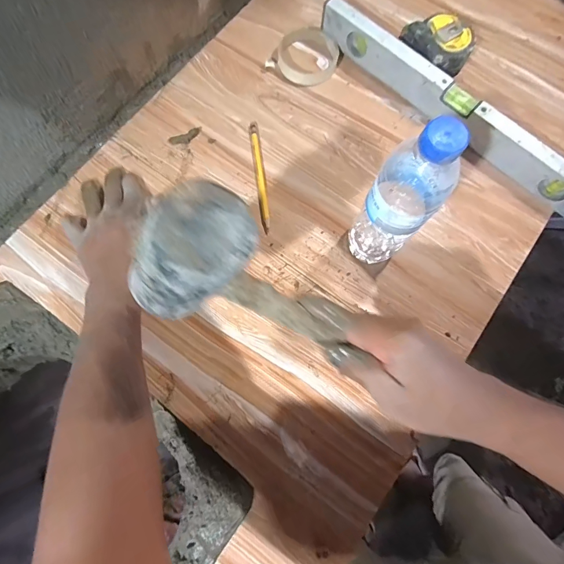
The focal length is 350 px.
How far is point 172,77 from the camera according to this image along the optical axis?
528 mm

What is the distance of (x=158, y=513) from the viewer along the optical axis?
266 mm

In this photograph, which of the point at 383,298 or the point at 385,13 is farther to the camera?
the point at 385,13

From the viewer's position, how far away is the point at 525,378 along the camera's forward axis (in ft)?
3.814

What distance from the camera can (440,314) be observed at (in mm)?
434

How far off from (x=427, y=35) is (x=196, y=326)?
513 mm

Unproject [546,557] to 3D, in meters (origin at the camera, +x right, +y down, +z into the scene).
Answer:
(0.394, 0.411, 0.528)

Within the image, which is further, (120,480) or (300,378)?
(300,378)

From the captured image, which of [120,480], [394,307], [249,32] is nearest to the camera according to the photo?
[120,480]

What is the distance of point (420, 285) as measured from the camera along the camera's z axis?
44.1 centimetres

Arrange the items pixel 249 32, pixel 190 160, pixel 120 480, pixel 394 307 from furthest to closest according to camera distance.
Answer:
pixel 249 32
pixel 190 160
pixel 394 307
pixel 120 480

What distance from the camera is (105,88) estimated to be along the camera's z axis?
47.3 centimetres

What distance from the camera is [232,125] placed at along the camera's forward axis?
0.503m

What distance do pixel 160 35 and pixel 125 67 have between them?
0.232ft

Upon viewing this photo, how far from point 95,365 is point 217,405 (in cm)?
14.8

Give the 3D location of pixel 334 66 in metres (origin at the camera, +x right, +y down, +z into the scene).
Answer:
(0.079, -0.324, 0.534)

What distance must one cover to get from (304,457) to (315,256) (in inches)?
9.27

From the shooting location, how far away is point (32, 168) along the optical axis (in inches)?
17.83

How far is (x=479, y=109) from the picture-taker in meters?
0.455

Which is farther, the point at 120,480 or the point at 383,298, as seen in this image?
the point at 383,298

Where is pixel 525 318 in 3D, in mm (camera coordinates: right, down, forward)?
(859, 130, 1251)

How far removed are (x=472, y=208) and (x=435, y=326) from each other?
174mm

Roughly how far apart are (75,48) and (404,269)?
1.529 feet
